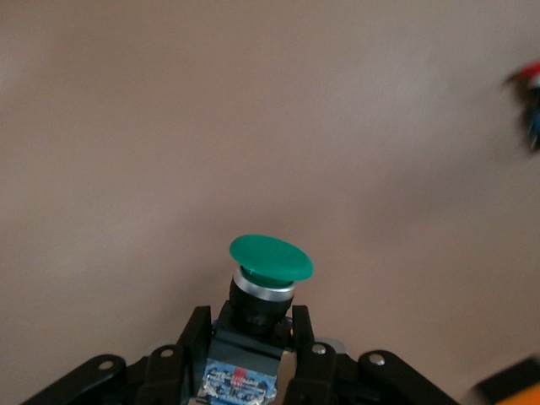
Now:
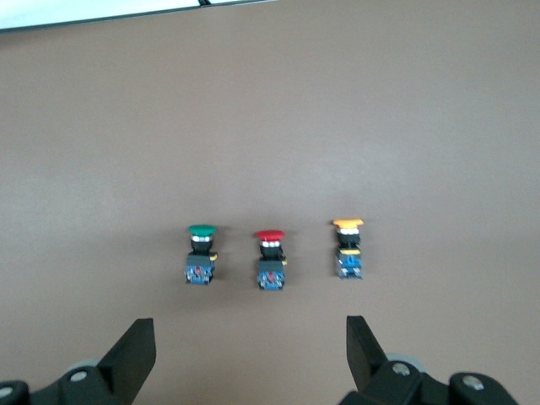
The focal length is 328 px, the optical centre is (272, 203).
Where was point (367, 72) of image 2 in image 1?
out of view
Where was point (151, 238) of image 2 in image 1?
[355, 143]
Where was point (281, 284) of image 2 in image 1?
out of view
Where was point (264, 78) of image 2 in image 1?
out of view
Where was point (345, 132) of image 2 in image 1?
out of view
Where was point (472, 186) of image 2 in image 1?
out of view
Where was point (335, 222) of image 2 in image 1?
out of view
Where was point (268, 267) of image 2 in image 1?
out of view
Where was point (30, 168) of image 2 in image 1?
[152, 113]
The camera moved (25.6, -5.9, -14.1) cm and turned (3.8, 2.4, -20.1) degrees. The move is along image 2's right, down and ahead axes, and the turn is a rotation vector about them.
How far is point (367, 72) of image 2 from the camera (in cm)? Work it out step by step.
Match in image 1: out of view, so can't triangulate
Estimated depth: about 45.2 cm
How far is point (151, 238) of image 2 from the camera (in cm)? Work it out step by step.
Match in image 1: (355, 143)
Lens distortion: small
Without the rotation = (355, 143) rotated by (-3.8, -2.4, 20.1) degrees = (352, 194)
Disparity in x = 352 - 151 = 201 px
Pixels from centre = 352 - 272 = 80 px
Depth = (focal length * move right - pixels from centre * move ahead) / disparity = (328 * 25.6 - 80 * (-14.1)) / 201 = (8396.8 - (-1128)) / 201 = 9524.8 / 201 = 47.4 cm
